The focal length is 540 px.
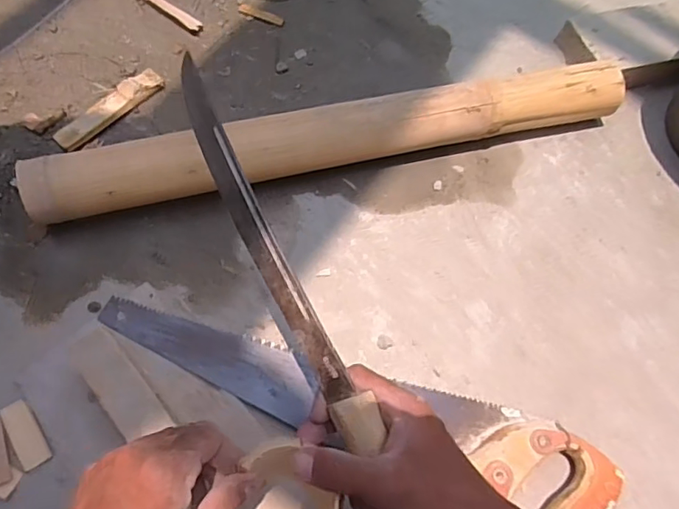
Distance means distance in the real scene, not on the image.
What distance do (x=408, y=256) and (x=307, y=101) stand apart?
0.23 metres

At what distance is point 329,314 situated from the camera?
567 mm

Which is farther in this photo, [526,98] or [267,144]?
[526,98]

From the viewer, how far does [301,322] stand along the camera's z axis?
1.284 ft

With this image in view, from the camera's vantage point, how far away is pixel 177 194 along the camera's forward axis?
0.56 m

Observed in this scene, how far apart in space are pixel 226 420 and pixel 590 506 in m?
0.33

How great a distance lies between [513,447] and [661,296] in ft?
0.83

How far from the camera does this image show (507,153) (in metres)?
0.68

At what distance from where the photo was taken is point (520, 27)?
77.3 cm

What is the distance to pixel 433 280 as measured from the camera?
0.60 metres

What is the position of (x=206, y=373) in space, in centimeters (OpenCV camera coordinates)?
(-12.8, 11.3, 51.3)

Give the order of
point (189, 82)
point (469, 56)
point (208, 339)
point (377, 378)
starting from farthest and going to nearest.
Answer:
point (469, 56)
point (208, 339)
point (189, 82)
point (377, 378)

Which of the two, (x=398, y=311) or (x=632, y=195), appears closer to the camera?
(x=398, y=311)

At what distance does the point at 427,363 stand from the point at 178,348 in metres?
0.25

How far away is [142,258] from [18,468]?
22.2cm

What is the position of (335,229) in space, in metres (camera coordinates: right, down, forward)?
(-0.007, -0.028, 0.604)

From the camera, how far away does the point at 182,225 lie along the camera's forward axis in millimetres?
576

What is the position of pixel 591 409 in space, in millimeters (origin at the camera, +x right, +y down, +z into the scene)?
(244, 152, 571)

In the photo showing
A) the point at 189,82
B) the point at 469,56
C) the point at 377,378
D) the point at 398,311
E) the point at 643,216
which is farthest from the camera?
the point at 469,56

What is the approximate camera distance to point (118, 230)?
1.854ft

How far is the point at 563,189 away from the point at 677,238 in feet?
0.42

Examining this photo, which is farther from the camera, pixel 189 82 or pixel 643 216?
pixel 643 216

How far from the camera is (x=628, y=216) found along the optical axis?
2.161ft
